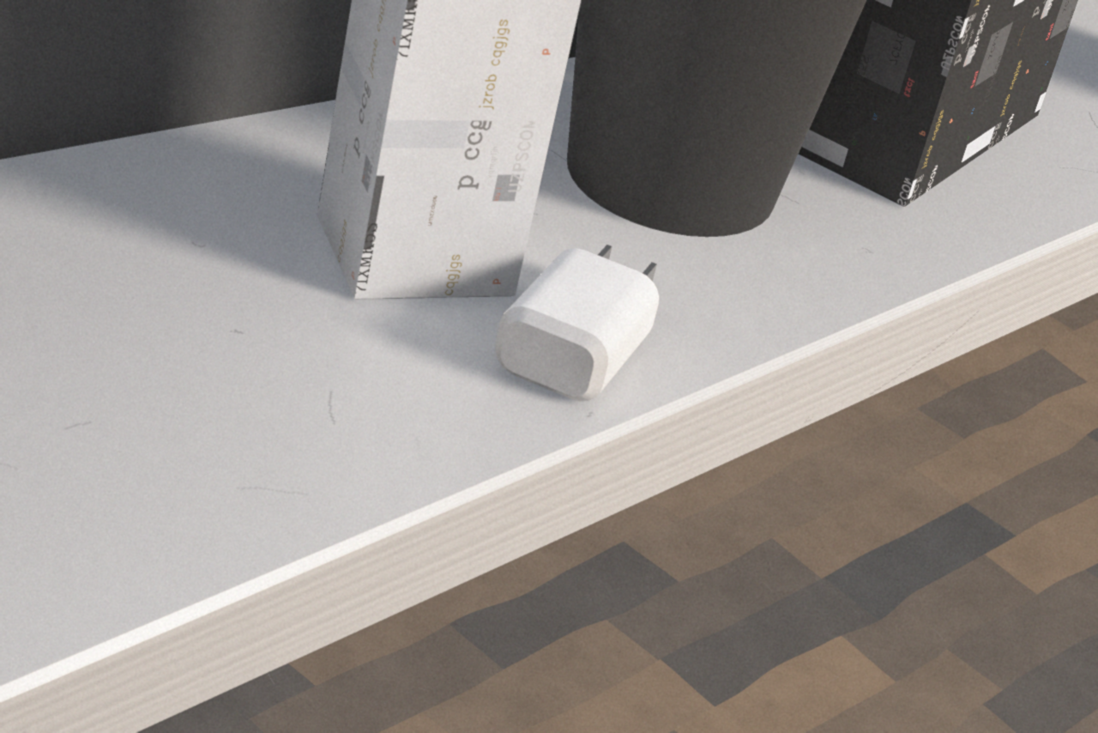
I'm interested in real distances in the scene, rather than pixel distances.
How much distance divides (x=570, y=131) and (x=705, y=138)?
0.051 m

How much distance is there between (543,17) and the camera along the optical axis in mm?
570

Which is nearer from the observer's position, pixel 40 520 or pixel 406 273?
pixel 40 520

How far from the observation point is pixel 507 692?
175.4cm

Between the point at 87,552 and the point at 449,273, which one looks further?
the point at 449,273

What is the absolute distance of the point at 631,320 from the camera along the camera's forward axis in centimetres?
58.7

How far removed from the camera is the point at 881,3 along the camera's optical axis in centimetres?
67.7

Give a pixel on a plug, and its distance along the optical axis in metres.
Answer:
(577, 323), 0.576 metres

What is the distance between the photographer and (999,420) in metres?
2.186

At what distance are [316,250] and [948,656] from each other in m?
1.349

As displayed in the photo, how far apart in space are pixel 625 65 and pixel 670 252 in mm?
53

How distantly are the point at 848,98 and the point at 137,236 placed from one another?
0.703ft

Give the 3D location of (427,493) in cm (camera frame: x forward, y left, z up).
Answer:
(54.2, 2.7, -2.9)

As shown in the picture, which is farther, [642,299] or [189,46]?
[189,46]

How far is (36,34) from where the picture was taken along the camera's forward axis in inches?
23.98

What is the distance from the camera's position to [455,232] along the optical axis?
59.9 centimetres

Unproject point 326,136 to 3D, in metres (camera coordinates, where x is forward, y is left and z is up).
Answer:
(0.667, 0.062, 0.064)

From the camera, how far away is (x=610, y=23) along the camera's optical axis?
0.633m
